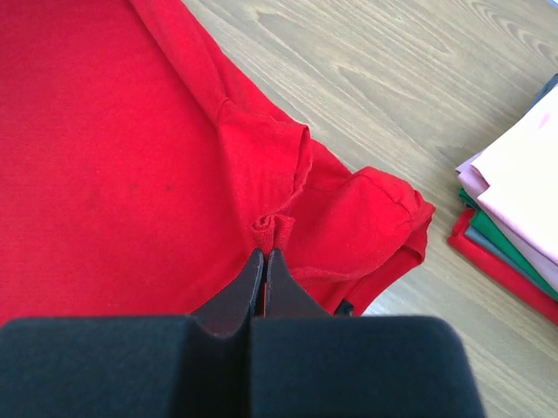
Q1. Find the distance between the spot at pixel (294, 144) and the camera.
[1] 25cm
[2] 44cm
A1. 1

Q2. Estimate the camera's range to the spot at pixel (461, 293).
[1] 32cm
[2] 72cm
[3] 48cm
[4] 108cm
A2. 1

Q3. Which lies at a shorter distance from the camera: the spot at pixel (169, 274) or the spot at pixel (146, 34)?
[1] the spot at pixel (169, 274)
[2] the spot at pixel (146, 34)
A3. 1

Q4. I'd like to know which is nearer the camera: the spot at pixel (277, 196) or the spot at pixel (421, 139).
[1] the spot at pixel (421, 139)
[2] the spot at pixel (277, 196)
A4. 2

Q5. depth from camera for the spot at pixel (27, 149)
[1] 32cm
[2] 15cm
[3] 70cm
A5. 1

